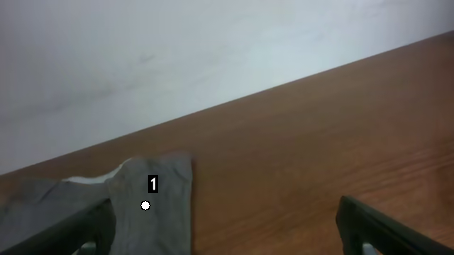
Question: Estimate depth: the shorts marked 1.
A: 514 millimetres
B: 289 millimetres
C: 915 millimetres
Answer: B

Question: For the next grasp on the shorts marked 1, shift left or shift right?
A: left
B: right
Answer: A

